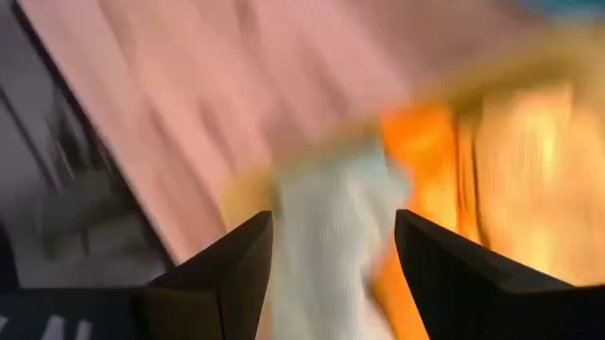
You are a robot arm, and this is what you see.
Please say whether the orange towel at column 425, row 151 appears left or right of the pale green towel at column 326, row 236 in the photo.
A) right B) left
A

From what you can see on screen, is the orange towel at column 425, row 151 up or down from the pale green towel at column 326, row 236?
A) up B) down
A

